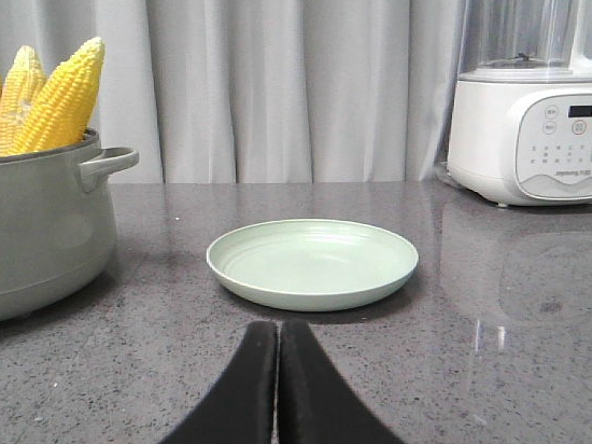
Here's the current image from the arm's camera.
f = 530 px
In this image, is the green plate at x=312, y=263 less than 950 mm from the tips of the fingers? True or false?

True.

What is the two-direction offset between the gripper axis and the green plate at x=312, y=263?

36 mm to the right; 151 mm down.

